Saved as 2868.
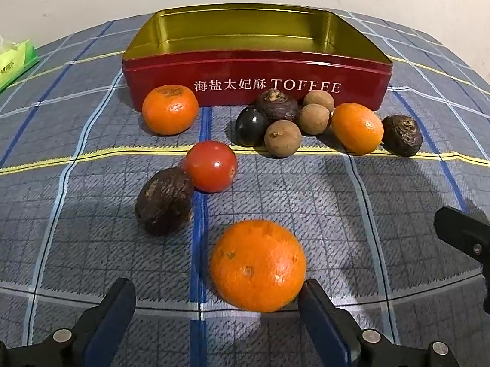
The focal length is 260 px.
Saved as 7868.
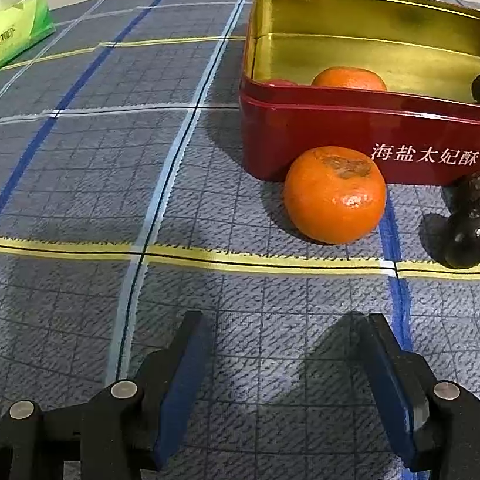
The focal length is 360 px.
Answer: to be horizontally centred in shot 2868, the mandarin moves right.
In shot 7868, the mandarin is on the right.
